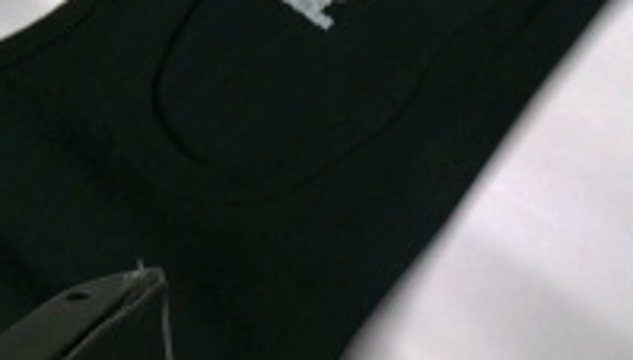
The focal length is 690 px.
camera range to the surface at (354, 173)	237 millimeters.
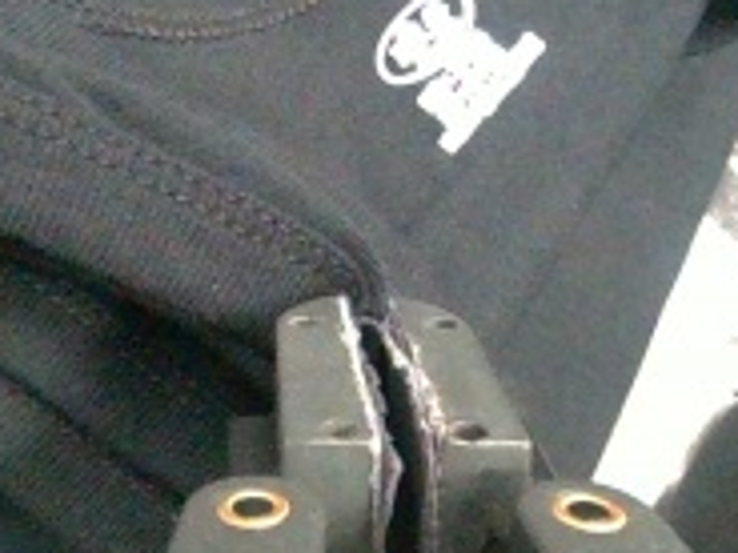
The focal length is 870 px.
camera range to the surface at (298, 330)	99 millimeters.
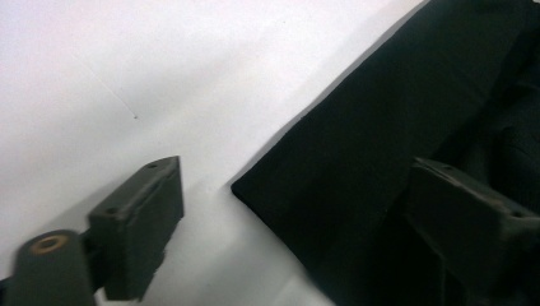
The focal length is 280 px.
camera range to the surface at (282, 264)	113 millimeters.
